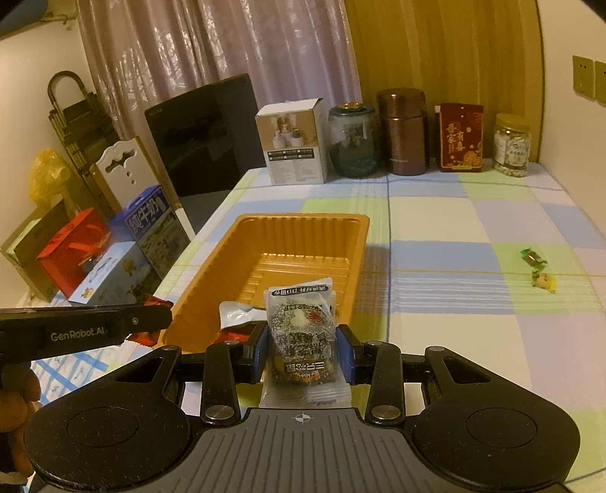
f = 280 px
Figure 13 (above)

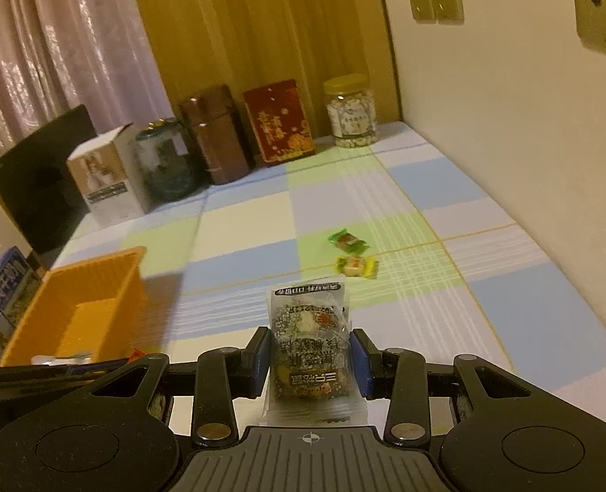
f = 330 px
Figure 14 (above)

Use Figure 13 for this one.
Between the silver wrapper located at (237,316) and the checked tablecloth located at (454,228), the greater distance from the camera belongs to the checked tablecloth.
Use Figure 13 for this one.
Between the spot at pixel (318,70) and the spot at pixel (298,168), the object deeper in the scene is the spot at pixel (318,70).
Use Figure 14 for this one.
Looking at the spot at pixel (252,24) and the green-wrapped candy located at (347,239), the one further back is the spot at pixel (252,24).
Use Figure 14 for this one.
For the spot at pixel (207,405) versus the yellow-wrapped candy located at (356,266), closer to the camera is the spot at pixel (207,405).
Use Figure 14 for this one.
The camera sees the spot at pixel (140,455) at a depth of 4.6cm.
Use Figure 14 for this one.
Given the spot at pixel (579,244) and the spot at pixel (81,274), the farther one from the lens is the spot at pixel (81,274).
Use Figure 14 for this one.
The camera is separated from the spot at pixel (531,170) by 32.2cm.
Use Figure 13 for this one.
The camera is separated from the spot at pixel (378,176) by 62.7cm.
